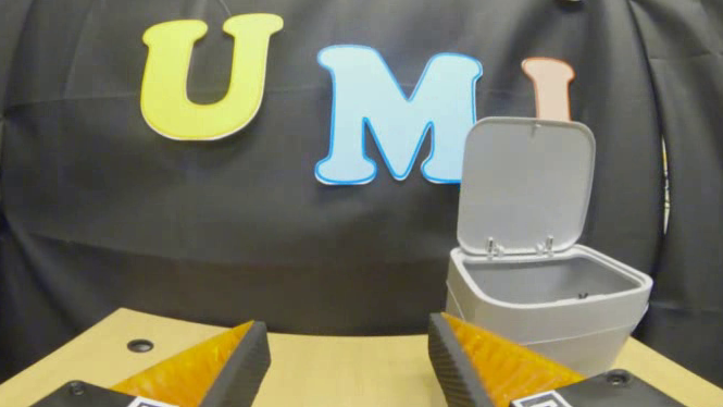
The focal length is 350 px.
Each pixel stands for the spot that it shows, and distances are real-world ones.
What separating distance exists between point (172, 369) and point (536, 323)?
30.7 centimetres

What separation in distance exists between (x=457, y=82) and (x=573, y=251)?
46.5cm

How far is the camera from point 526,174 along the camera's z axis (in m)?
0.45

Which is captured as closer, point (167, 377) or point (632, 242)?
point (167, 377)

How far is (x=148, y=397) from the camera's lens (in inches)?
2.86

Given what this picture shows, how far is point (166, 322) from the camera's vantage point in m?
0.71

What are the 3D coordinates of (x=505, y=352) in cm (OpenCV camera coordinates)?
(5.5, 6.5, 11.3)

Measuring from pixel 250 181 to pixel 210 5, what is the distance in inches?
19.56

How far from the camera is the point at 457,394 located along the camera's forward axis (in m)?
0.10

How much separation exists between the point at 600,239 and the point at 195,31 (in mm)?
1149

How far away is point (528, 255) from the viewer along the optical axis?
464 millimetres

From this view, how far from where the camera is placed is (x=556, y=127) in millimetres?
434

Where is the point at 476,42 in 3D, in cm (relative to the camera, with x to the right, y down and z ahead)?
(27.1, -40.6, 68.4)

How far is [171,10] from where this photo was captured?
2.065 ft

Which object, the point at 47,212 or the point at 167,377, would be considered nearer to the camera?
the point at 167,377

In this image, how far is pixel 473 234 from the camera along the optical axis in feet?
1.54

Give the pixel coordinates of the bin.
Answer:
(548,301)
